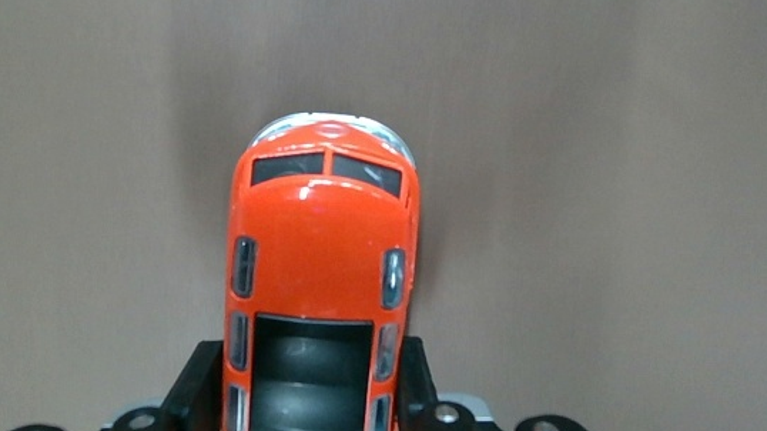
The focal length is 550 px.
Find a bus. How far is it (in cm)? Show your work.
Location: (327, 187)
Opposite edges: (225, 302), (407, 308)
Apparent span = sqrt((407 - 225)^2 + (308 - 302)^2) = 182 px
Real span ≈ 4.3 cm
Depth = focal length * real span / apparent span = 550 * 4.3 / 182 = 13.0 cm
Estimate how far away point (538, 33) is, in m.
0.164
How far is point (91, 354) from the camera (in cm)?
18.2
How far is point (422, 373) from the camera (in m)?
0.137
